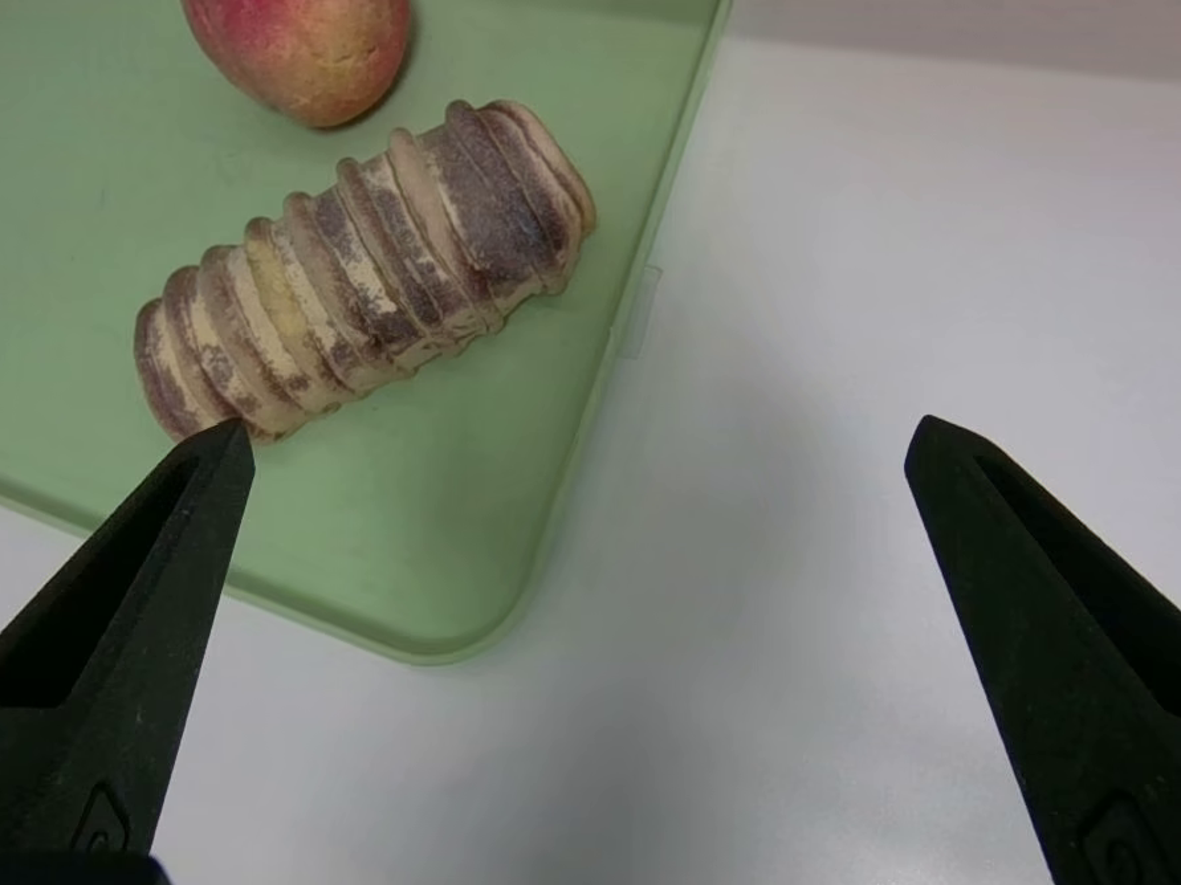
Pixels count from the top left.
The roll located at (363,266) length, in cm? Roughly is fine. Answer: It's about 15 cm long.
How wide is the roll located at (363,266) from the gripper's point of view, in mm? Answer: Around 64 mm, I'd say.
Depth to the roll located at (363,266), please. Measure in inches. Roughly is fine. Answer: It's about 10 in away.
